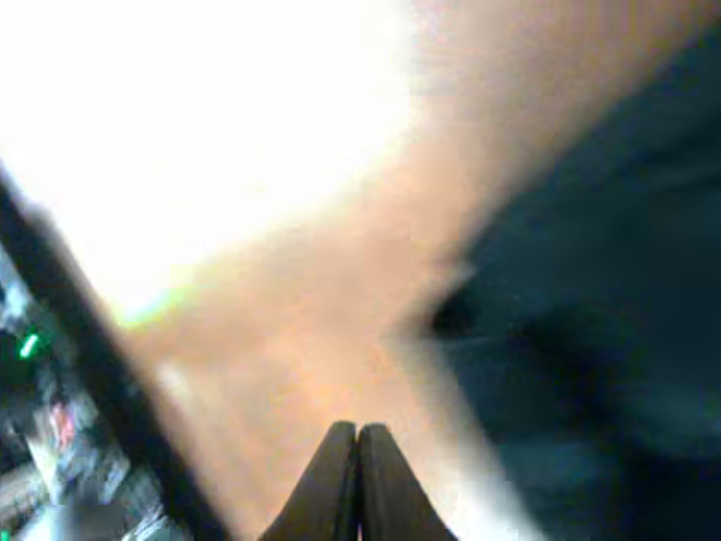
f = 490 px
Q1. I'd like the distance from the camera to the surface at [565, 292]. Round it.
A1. Around 11 cm.

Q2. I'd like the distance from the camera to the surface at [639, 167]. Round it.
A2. Around 10 cm.

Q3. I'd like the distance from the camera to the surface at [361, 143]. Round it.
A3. Around 15 cm.

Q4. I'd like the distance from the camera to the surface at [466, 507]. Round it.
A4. Around 17 cm.

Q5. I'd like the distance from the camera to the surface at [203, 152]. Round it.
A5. Around 20 cm.

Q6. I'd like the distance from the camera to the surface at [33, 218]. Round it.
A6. Around 34 cm.

